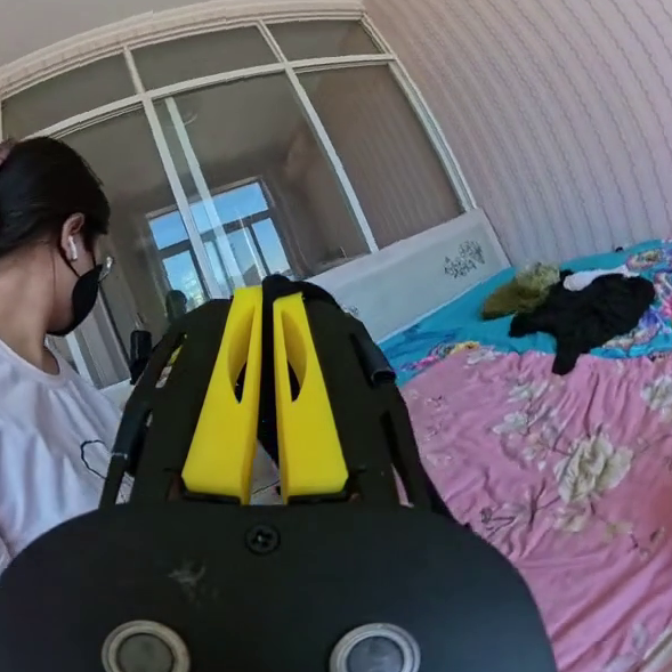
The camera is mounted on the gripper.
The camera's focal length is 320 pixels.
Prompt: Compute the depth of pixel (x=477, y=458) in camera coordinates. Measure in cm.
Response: approx. 69.7 cm

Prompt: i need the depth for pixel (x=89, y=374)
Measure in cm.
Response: approx. 130.5 cm

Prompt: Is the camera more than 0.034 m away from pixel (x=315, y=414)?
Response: yes

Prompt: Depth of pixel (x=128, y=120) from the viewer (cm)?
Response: approx. 120.5 cm

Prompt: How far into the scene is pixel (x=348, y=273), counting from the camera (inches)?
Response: approx. 63.7 in

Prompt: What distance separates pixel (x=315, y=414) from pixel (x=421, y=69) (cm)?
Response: approx. 246.1 cm

